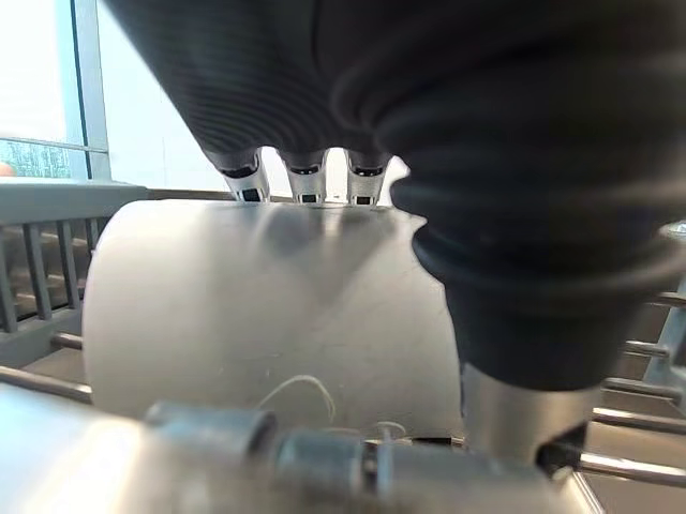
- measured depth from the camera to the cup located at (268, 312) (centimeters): 8
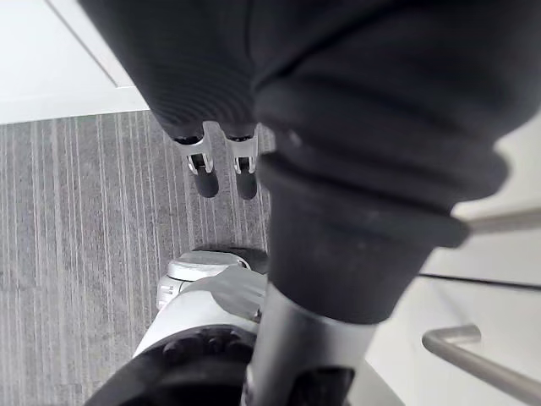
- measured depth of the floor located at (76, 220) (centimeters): 56
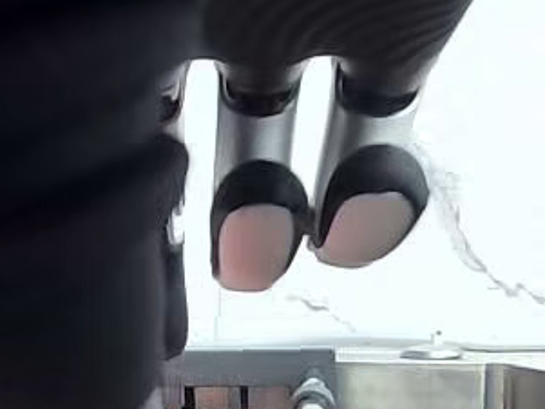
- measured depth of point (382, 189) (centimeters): 12
